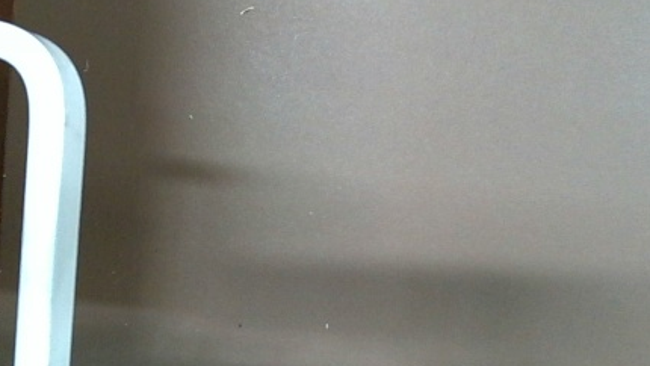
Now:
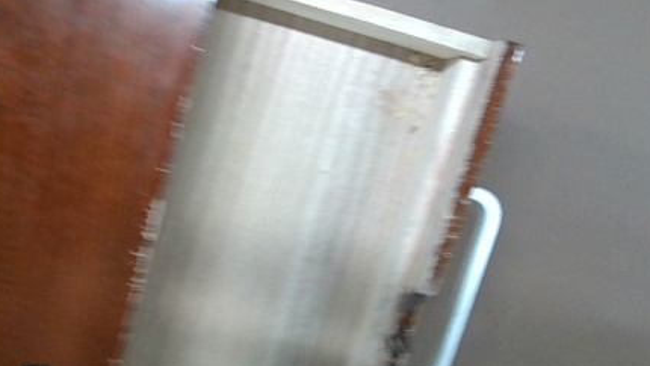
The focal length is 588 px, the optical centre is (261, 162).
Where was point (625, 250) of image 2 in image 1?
[589, 171]
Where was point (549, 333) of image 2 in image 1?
[491, 350]
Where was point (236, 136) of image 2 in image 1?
out of view
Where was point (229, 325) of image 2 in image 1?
out of view
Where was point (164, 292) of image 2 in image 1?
out of view
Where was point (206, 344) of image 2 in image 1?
out of view
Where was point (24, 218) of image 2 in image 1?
out of view
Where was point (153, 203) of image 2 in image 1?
out of view
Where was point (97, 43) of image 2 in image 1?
out of view
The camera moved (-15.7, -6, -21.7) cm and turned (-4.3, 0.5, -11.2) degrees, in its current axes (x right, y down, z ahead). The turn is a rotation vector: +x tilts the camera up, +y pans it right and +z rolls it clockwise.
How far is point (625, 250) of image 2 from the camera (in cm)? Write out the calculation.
Match in image 1: (589, 171)
Lens distortion: small
With the camera's turn undone = (589, 171) rotated by (4.3, -0.5, 11.2) degrees = (578, 190)
Shift in y = 190 - 250 = -60 px
Pixels from centre = 190 - 162 = 28 px
Depth = (focal length · move down - pixels from centre · move ahead) / shift = (588 · (-6) - 28 · (-21.7)) / (-60) = (-3528 - (-607.6)) / (-60) = -2920.4 / (-60) = 48.7 cm
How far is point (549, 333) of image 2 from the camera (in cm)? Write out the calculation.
Match in image 1: (491, 350)
Lens distortion: small
With the camera's turn undone = (491, 350) rotated by (4.3, -0.5, 11.2) degrees = (444, 341)
Shift in x = 444 - 549 = -105 px
Pixels from centre = 444 - 261 = 183 px
Depth = (focal length · move right - pixels from centre · move ahead) / shift = (588 · (-15.7) - 183 · (-21.7)) / (-105) = (-9231.6 - (-3971.1)) / (-105) = -5260.5 / (-105) = 50.1 cm
